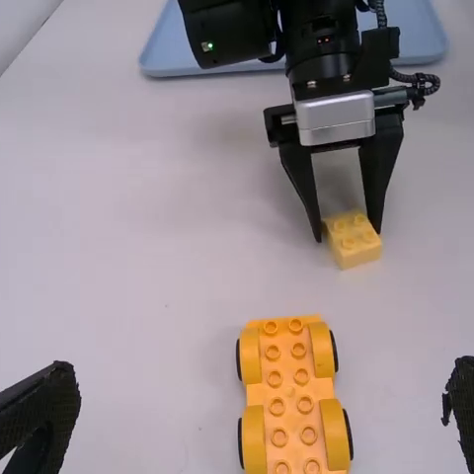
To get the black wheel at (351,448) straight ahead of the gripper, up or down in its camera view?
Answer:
down
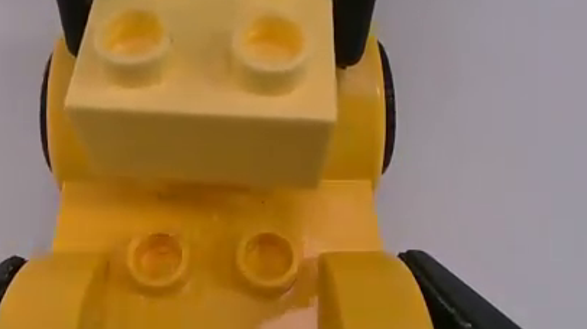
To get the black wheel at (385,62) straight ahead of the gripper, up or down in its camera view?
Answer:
up
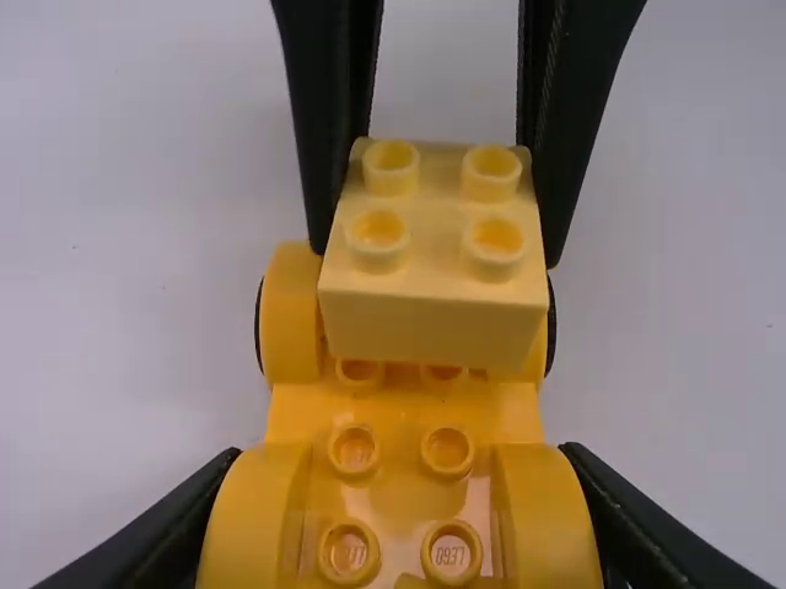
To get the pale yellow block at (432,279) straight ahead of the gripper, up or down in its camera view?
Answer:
up
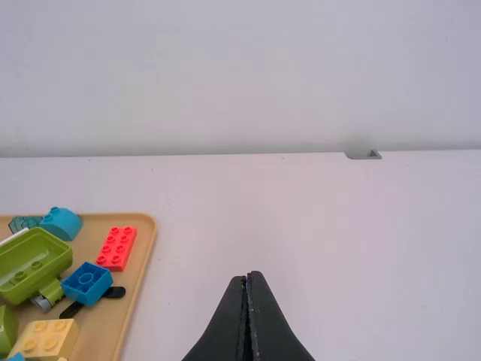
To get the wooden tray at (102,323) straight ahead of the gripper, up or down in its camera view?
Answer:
down
